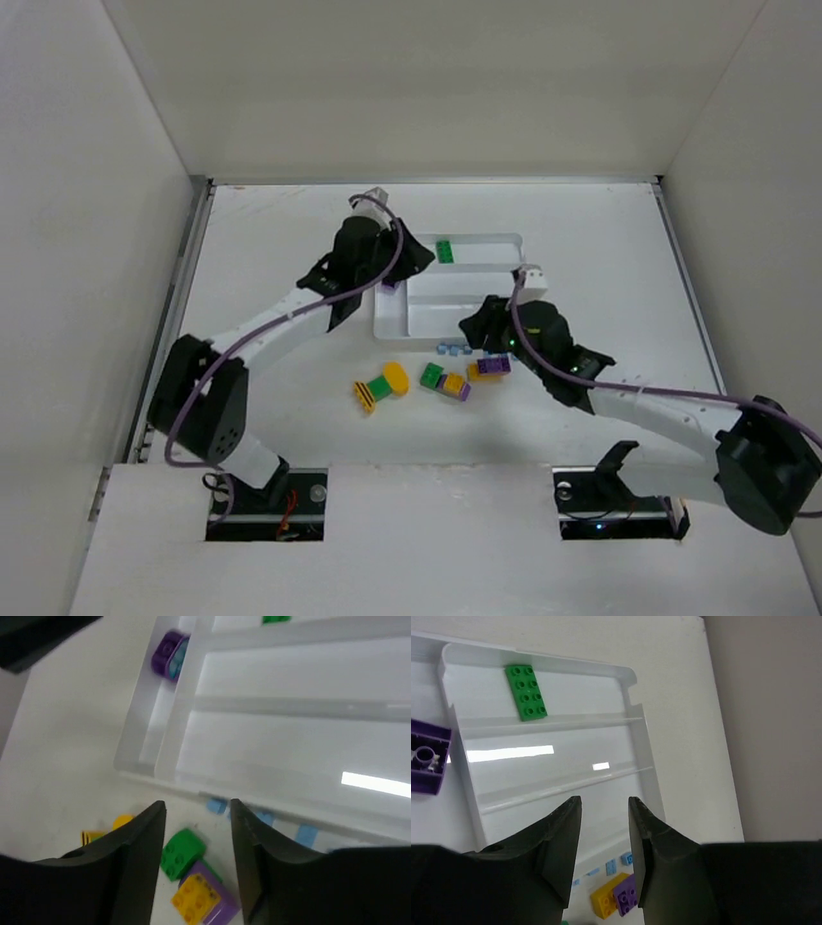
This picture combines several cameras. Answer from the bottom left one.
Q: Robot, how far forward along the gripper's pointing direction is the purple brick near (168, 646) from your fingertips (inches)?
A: 9.2
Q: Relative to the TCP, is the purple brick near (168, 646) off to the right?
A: No.
